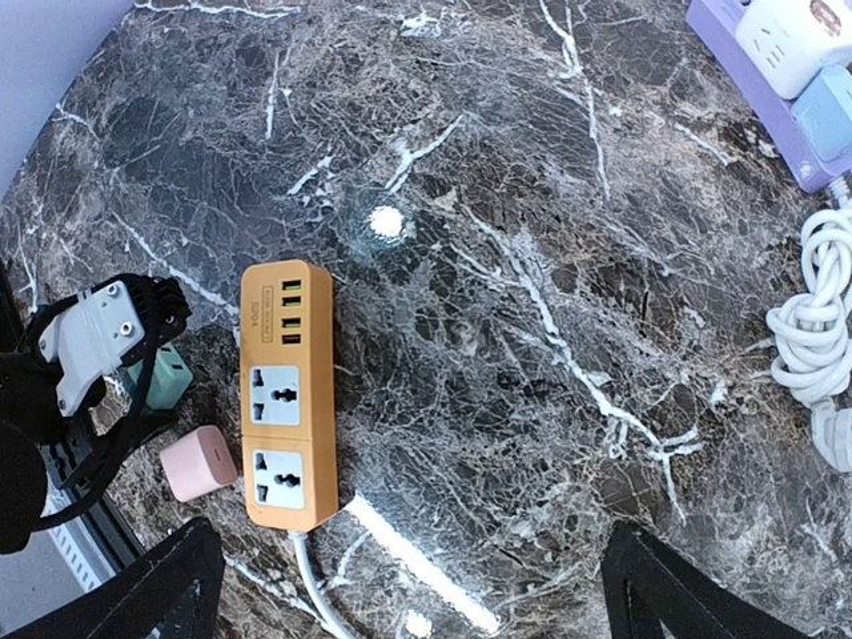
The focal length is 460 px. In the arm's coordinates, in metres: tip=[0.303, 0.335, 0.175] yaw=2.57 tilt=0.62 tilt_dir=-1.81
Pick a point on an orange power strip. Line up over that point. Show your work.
Orange power strip: pixel (285, 296)
Where the gripper would land: (482, 449)
Offset right in the image ≈ -0.108 m
Offset up in the image ≈ 0.088 m
Image right, in the arm's axes = (cos(yaw), sin(yaw)) = (cos(2.57), sin(2.57)) = (-0.841, 0.541)
Image up, in the arm's axes = (-sin(yaw), cos(yaw)) = (-0.541, -0.841)
Move = offset right × image right + offset up × image up = -0.108 × (-0.841, 0.541) + 0.088 × (-0.541, -0.841) = (0.043, -0.132) m
Goal = tip + move = (0.303, 0.335) + (0.043, -0.132) = (0.346, 0.203) m
Distance to move = √(0.043² + (-0.132)²) = 0.139 m
Already lined up (within 0.02 m)? 0.139 ≥ 0.02, so no
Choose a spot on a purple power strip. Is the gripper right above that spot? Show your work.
Purple power strip: pixel (714, 19)
Where the gripper would land: (482, 449)
Offset right in the image ≈ 0.178 m
Offset up in the image ≈ 0.267 m
Image right, in the arm's axes = (cos(yaw), sin(yaw)) = (cos(2.57), sin(2.57)) = (-0.841, 0.541)
Image up, in the arm's axes = (-sin(yaw), cos(yaw)) = (-0.541, -0.841)
Move = offset right × image right + offset up × image up = 0.178 × (-0.841, 0.541) + 0.267 × (-0.541, -0.841) = (-0.294, -0.128) m
Goal = tip + move = (0.303, 0.335) + (-0.294, -0.128) = (0.009, 0.207) m
Distance to move = √((-0.294)² + (-0.128)²) = 0.321 m
Lined up (within 0.02 m)? 0.321 ≥ 0.02, so no
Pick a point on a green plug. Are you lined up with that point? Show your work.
Green plug: pixel (173, 378)
Where the gripper would land: (482, 449)
Offset right in the image ≈ -0.209 m
Offset up in the image ≈ 0.039 m
Image right, in the arm's axes = (cos(yaw), sin(yaw)) = (cos(2.57), sin(2.57)) = (-0.841, 0.541)
Image up, in the arm's axes = (-sin(yaw), cos(yaw)) = (-0.541, -0.841)
Move = offset right × image right + offset up × image up = -0.209 × (-0.841, 0.541) + 0.039 × (-0.541, -0.841) = (0.155, -0.146) m
Goal = tip + move = (0.303, 0.335) + (0.155, -0.146) = (0.458, 0.189) m
Distance to move = √(0.155² + (-0.146)²) = 0.213 m
Lined up (within 0.02 m)? 0.213 ≥ 0.02, so no
